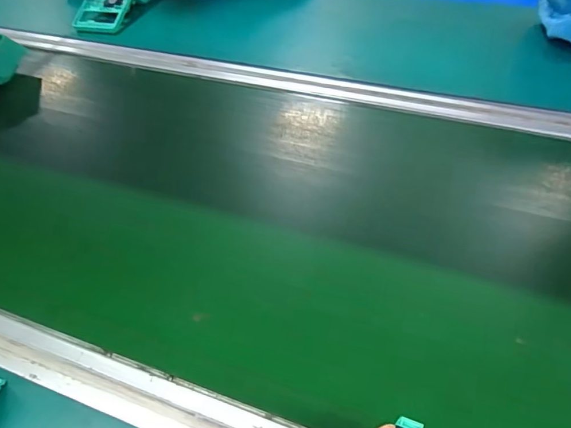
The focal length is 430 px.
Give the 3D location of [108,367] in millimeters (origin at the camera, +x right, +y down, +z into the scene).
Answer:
(-140, 121, 322)

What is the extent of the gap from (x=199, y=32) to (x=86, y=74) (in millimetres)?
308

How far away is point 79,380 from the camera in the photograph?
0.31m

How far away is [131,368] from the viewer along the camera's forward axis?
1.058 ft

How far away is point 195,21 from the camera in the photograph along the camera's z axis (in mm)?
860

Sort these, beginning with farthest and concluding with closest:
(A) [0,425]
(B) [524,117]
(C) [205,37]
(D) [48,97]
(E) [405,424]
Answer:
(C) [205,37] > (D) [48,97] > (B) [524,117] > (A) [0,425] > (E) [405,424]

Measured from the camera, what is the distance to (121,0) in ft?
2.48

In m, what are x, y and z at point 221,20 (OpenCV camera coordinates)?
(-0.131, -0.383, 0.885)

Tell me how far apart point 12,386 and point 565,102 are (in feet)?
2.65

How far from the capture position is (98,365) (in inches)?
12.68

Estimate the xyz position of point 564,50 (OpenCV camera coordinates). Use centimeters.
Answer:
(40.1, -23.3, 66.3)

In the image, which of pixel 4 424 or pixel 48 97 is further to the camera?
pixel 48 97

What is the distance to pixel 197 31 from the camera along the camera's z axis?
0.87 m

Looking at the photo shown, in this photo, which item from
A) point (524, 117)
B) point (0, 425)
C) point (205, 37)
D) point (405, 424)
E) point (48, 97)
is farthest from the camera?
point (205, 37)

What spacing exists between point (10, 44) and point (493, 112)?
0.65m

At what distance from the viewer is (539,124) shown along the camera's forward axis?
53.5 cm

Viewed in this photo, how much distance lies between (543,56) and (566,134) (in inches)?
9.07

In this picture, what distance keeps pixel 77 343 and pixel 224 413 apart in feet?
0.45

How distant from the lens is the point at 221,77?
24.54 inches

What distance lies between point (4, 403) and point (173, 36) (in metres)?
0.72

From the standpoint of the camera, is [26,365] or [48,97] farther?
[48,97]

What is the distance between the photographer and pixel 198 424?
0.29 meters

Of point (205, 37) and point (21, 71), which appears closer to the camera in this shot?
point (21, 71)
